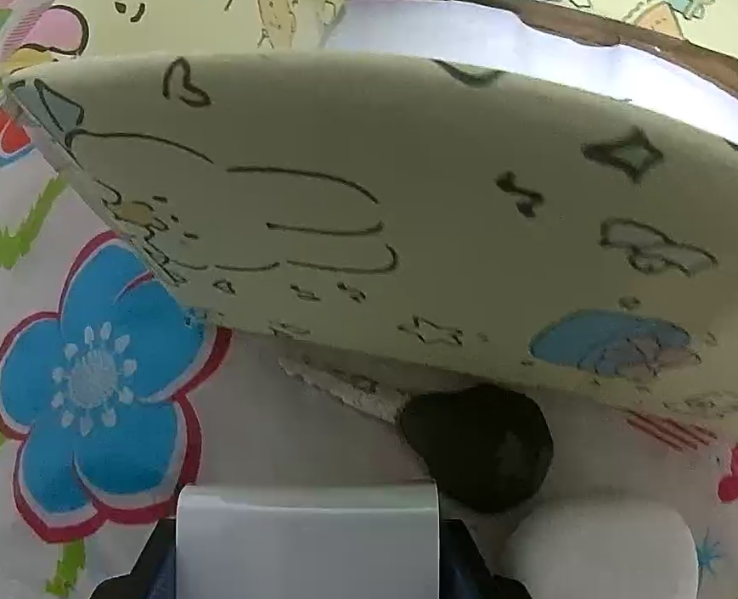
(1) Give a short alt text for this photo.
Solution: Gripper near a cartoon-print container on floral cloth
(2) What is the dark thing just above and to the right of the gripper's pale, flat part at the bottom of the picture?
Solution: It is a rounded black object with a pale, narrow strip sticking out to its left.
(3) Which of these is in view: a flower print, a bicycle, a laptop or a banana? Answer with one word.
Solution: Flower
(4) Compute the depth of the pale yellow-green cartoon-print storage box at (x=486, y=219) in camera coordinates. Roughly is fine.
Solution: 6 cm
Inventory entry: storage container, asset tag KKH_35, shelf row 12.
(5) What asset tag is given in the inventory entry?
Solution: KKH_35
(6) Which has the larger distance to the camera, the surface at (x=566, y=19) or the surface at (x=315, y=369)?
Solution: The surface at (x=566, y=19)
